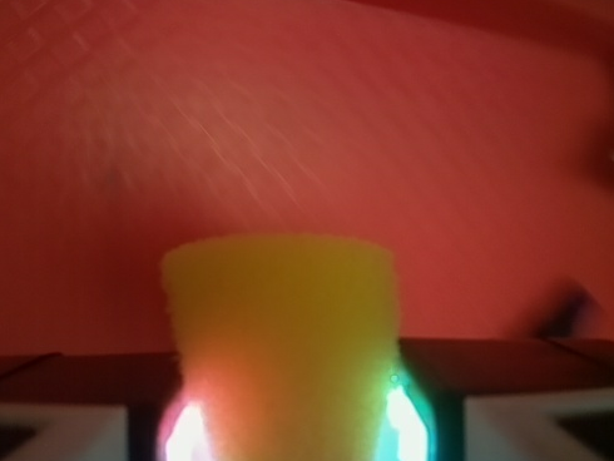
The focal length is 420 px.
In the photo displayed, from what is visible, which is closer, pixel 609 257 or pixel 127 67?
pixel 127 67

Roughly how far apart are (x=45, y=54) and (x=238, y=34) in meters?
0.06

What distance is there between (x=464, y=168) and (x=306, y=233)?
6.8 centimetres

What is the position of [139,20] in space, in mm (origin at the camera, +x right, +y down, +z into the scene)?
(-52, -66, 124)

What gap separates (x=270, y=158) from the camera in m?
0.14

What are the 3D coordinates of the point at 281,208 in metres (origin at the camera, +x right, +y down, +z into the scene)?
(-0.009, -0.008, 0.143)

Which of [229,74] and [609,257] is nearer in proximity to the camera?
[229,74]

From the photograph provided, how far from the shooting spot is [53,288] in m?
0.12

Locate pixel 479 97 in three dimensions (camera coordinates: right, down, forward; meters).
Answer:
(0.067, -0.052, 0.161)

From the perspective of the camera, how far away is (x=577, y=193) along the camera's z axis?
18.1 cm

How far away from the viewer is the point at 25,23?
113mm

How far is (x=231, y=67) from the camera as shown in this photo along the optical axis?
134 mm

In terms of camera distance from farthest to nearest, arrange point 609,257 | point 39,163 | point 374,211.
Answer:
point 609,257 > point 374,211 > point 39,163

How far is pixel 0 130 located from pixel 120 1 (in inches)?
2.14

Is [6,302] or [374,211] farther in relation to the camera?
[374,211]

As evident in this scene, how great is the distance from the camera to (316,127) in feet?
0.47

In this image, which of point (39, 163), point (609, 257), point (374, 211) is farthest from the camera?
point (609, 257)

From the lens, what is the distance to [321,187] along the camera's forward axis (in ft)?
0.48

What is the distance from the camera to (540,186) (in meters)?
0.17

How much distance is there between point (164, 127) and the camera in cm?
13.0

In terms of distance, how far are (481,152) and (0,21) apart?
0.17 meters

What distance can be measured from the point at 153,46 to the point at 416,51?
9.3 cm

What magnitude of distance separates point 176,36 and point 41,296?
0.09 metres
